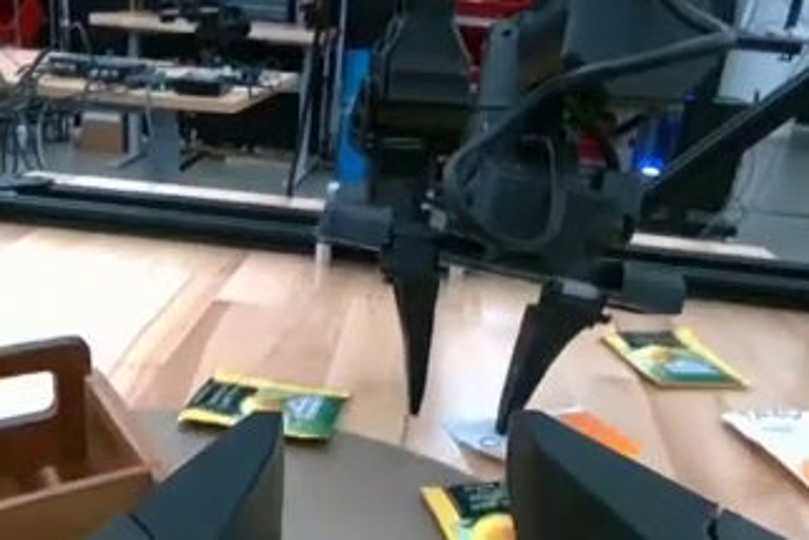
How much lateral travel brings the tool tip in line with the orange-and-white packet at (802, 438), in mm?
right: 243 millimetres

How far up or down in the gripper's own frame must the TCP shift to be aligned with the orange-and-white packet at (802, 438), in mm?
down: 156 millimetres

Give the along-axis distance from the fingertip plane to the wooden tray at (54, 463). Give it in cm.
approx. 19.8 centimetres

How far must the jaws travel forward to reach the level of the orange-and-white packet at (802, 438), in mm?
approx. 287 millimetres

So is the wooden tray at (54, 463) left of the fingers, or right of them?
left

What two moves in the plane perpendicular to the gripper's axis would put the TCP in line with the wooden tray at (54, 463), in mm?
left: 124 millimetres, down: 119 millimetres

